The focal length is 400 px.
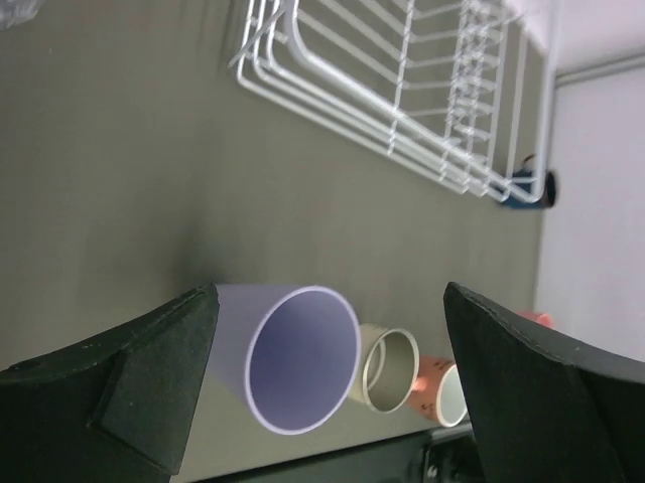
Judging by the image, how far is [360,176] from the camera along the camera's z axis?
0.436 metres

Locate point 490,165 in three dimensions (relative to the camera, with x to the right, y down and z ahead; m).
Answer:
(0.261, -0.123, 0.629)

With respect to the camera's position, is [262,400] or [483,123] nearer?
[262,400]

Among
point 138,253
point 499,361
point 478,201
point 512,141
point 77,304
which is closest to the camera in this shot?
point 499,361

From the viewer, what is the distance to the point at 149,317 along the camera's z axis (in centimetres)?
10.7

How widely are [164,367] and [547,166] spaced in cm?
94.7

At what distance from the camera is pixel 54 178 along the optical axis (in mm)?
250

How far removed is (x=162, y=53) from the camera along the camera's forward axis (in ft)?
0.955

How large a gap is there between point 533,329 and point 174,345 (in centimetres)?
9.5

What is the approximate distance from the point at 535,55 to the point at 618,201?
33.0cm

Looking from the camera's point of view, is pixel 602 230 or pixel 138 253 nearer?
pixel 138 253

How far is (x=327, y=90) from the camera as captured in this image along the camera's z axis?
39.4cm

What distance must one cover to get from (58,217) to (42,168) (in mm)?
32

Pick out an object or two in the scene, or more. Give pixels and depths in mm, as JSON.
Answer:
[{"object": "lavender tumbler", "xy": [301, 357], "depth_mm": 289}]

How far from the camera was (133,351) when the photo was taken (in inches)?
3.44

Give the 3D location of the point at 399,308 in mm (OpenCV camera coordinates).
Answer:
(90, 83, 492)

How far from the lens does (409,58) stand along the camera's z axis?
485 millimetres

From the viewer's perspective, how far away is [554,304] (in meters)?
0.813
